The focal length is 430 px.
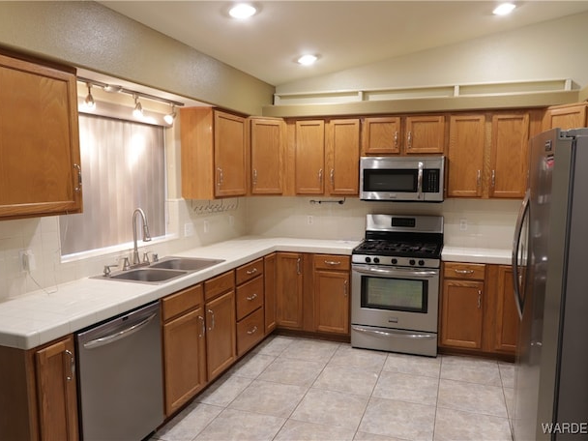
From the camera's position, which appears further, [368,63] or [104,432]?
[368,63]

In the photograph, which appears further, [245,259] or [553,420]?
[245,259]

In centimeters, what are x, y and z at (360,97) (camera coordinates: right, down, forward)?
(68, -126, 443)

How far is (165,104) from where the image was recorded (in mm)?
3617

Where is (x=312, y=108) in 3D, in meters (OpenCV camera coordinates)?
(0.19, -1.12, 4.33)

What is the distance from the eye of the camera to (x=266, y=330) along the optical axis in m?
4.13

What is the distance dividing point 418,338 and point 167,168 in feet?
8.83

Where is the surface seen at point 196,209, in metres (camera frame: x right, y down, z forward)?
(-0.91, -0.10, 4.02)

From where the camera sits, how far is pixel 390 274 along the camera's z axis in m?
3.93

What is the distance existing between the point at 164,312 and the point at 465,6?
297 centimetres

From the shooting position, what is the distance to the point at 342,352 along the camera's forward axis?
4.01 meters

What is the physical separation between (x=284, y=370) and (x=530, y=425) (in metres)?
1.93

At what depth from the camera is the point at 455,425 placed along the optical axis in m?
2.81

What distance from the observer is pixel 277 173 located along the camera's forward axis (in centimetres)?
447

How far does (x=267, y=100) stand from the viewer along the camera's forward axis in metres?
4.65

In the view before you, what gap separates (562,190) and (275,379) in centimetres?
247

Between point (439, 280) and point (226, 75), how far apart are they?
2622 mm

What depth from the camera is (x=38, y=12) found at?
6.84 feet

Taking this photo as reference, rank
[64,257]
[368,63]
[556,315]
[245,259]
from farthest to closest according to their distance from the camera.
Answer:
[368,63] > [245,259] > [64,257] > [556,315]

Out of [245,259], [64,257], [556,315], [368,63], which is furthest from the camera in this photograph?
[368,63]

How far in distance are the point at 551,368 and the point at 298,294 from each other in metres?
2.58

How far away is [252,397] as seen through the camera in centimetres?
314

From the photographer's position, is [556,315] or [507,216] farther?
[507,216]
